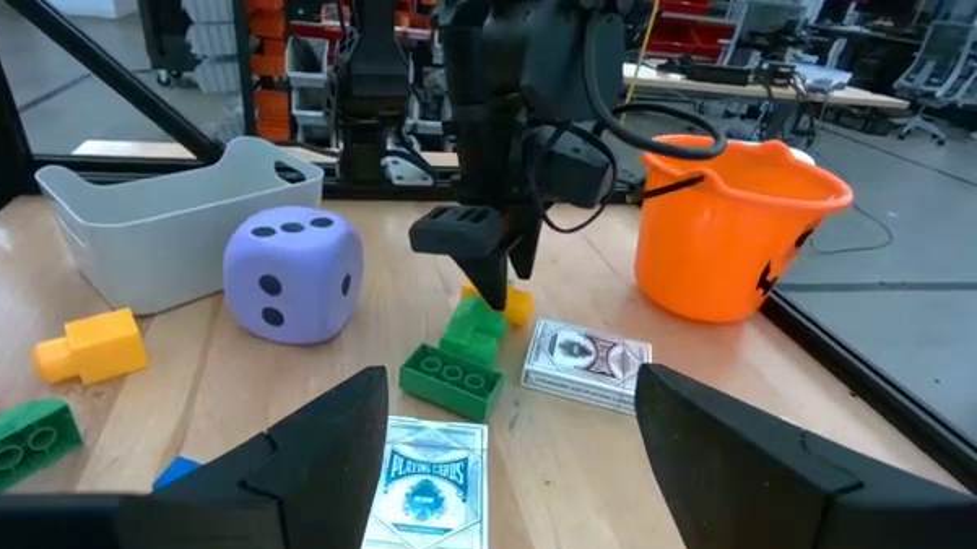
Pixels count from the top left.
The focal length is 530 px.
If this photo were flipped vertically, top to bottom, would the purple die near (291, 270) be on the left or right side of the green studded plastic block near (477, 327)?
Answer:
Left
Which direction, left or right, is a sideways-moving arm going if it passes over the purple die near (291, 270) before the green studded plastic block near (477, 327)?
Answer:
Right
